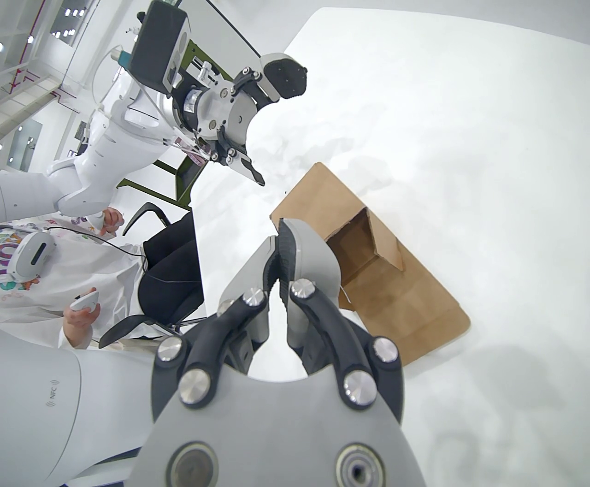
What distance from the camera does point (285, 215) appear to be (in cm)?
23.2

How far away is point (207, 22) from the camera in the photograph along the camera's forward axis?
43.19 inches

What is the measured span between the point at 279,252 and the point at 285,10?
2437 millimetres

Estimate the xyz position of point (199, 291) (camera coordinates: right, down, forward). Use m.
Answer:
(-0.311, 0.212, 0.724)

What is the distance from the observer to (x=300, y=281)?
86mm

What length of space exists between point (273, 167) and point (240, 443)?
40.8 centimetres

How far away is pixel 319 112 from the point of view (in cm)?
37.4

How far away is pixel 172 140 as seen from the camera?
335mm

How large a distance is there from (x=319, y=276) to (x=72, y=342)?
79.6 cm

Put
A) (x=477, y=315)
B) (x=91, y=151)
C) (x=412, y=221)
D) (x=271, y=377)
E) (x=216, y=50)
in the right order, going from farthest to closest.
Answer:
(x=216, y=50), (x=91, y=151), (x=271, y=377), (x=412, y=221), (x=477, y=315)

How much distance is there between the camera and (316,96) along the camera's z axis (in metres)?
0.390

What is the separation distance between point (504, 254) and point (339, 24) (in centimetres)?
49.1

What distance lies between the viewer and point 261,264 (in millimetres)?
102

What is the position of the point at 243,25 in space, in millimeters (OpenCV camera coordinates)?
(-529, -2157, 2234)

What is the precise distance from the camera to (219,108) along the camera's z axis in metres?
0.256

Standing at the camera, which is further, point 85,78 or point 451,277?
point 85,78

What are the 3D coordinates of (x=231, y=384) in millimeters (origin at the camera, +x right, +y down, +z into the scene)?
(-17, 43, 58)

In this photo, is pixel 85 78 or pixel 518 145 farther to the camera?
pixel 85 78

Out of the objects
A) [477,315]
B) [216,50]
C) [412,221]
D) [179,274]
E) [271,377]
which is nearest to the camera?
[477,315]

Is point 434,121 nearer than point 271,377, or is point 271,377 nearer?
point 434,121

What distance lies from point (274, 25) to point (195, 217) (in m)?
2.046

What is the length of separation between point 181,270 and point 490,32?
84.3 centimetres

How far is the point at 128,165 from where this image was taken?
0.357m
